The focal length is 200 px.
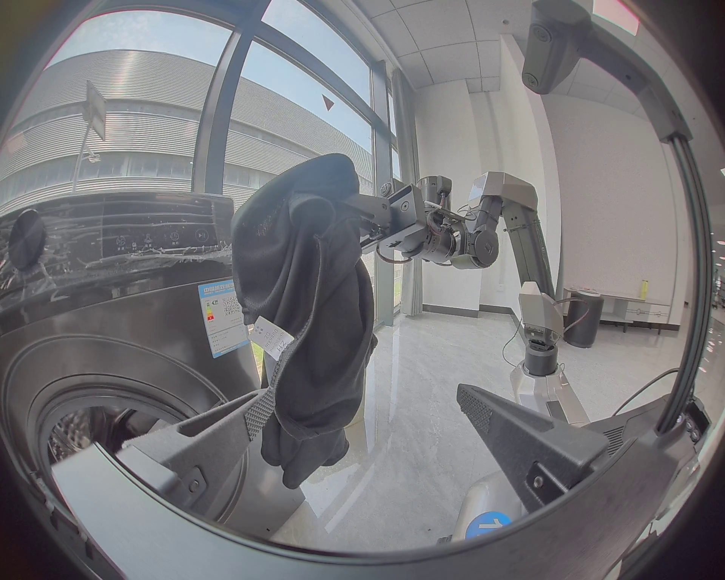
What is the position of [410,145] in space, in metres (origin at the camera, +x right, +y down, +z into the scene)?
(0.514, -1.531, 1.764)

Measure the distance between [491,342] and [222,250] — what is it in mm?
1867

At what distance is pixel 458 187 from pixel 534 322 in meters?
2.052

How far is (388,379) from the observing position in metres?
1.103

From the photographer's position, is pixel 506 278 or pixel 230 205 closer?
pixel 230 205

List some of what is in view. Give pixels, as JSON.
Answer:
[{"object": "garment", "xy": [303, 286]}]

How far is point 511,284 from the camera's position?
2.042 m

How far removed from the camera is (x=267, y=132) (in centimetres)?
73.5

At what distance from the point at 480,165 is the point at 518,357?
1935 millimetres

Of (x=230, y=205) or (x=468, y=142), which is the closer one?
(x=230, y=205)

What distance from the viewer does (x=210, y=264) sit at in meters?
0.234

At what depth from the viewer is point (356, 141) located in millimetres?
1380

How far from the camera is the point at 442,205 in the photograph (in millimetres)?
261

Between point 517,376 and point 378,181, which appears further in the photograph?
point 378,181

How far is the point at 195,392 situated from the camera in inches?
8.50

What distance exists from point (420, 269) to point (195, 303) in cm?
213.7

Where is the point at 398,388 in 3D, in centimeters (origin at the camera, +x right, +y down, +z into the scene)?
(20.7, 55.1, 102.0)

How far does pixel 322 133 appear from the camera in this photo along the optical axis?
1.049 metres
